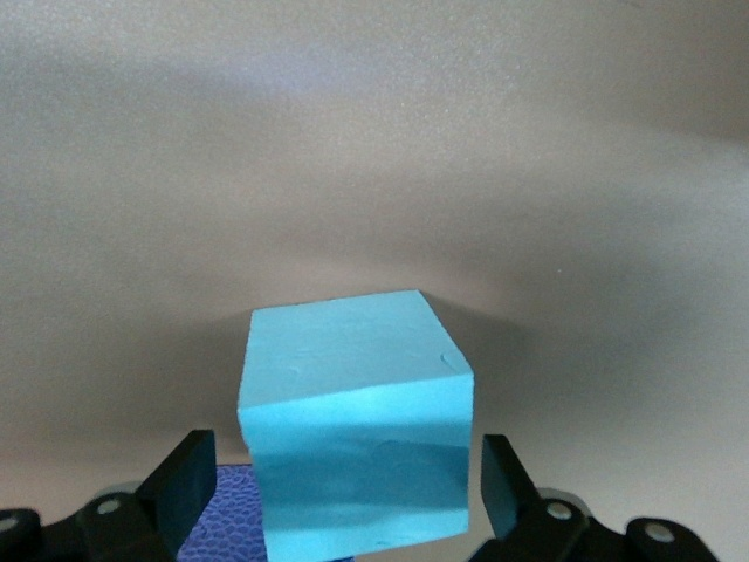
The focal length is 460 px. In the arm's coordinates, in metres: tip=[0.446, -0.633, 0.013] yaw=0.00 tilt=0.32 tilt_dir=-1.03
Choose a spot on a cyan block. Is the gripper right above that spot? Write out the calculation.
Cyan block: pixel (356, 427)
Where the gripper would land: (349, 457)
Error right in the image ≈ 0.000 m
Error up in the image ≈ 0.040 m
Image right, in the arm's axes = (cos(yaw), sin(yaw)) = (cos(0.00), sin(0.00)) = (1.000, 0.000)
Image up, in the arm's axes = (-sin(yaw), cos(yaw)) = (0.000, 1.000)
Move = error right · image right + error up · image up = 0.000 · (1.000, 0.000) + 0.040 · (0.000, 1.000) = (0.000, 0.040) m
Target = tip + move = (0.446, -0.633) + (0.000, 0.040) = (0.446, -0.593) m
Distance to move = √(0.000² + 0.040²) = 0.040 m
Lined up (within 0.02 m)? 0.040 ≥ 0.02, so no
